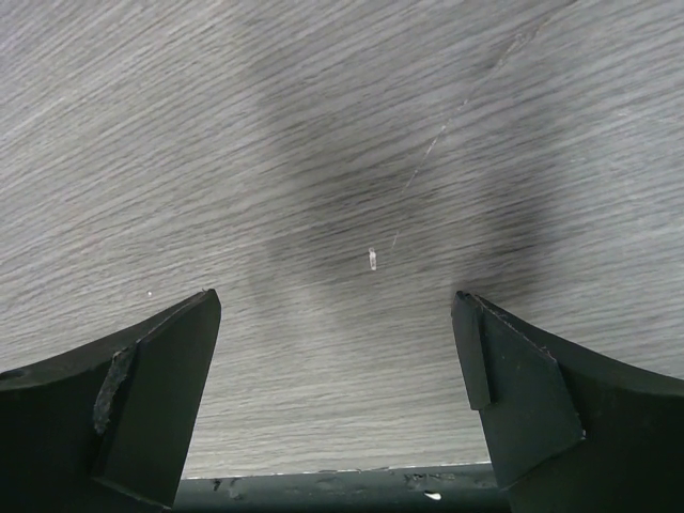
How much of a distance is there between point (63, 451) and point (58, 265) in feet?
0.570

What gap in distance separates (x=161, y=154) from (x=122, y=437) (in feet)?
0.393

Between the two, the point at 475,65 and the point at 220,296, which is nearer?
the point at 475,65

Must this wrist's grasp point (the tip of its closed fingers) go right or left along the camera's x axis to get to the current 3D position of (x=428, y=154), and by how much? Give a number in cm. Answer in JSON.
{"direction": "right", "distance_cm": 3.1}

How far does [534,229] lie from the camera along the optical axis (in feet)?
0.448

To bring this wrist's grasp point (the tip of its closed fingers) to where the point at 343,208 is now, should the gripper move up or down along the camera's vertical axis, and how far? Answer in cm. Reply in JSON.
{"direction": "up", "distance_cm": 3.5}

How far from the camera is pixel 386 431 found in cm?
17.9

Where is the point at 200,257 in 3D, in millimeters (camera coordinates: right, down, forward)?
(-62, 0, 181)

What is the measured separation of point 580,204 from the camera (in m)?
0.130

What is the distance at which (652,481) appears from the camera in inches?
2.38

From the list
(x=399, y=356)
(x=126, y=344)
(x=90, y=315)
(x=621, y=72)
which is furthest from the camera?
(x=90, y=315)

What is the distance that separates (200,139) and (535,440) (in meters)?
0.150

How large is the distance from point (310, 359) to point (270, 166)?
3.25 inches

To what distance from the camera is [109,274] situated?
0.201 m

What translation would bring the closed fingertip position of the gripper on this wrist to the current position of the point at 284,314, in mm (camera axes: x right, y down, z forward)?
(-22, 7, 27)

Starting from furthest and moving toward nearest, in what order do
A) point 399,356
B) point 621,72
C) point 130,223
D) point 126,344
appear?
point 130,223, point 399,356, point 621,72, point 126,344

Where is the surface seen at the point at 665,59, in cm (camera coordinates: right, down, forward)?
(8.8, -5.4, 11.3)

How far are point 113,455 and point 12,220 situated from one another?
0.608 feet

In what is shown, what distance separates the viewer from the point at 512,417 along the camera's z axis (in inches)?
4.06

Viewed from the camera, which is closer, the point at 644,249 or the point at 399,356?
the point at 644,249

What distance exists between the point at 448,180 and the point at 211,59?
0.317 feet

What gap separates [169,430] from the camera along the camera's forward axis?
0.359 ft

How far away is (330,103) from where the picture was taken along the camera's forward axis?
0.473 feet

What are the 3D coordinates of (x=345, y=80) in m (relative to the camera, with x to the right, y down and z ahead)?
(0.001, -0.059, 0.141)

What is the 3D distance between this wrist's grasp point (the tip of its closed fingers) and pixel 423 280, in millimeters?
34

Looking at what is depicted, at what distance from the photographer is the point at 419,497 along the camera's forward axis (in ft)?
0.674

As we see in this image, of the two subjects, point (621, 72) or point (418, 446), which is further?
point (418, 446)
